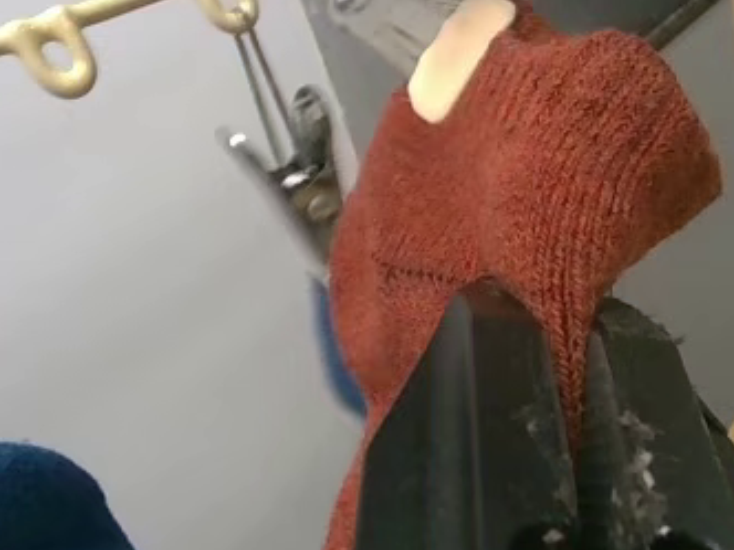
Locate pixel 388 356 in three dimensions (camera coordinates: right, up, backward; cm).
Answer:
(0.3, -1.1, -11.7)

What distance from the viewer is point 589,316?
7.8 cm

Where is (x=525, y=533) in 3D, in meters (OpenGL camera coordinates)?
(0.011, -0.018, -0.061)

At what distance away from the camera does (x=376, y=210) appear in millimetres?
124

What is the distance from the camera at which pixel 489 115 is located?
102 millimetres

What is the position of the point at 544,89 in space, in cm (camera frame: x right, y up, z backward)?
(1.9, 2.0, -9.3)

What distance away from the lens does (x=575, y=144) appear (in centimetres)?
8.7

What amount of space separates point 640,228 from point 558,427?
1.04 inches

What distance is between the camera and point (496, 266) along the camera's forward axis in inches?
3.46

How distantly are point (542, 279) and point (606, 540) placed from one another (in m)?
0.026

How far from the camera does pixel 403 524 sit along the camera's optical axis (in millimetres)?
64

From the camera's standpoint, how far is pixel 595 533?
65mm

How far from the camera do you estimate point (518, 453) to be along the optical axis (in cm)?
6.6

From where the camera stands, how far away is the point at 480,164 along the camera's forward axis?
0.324 feet
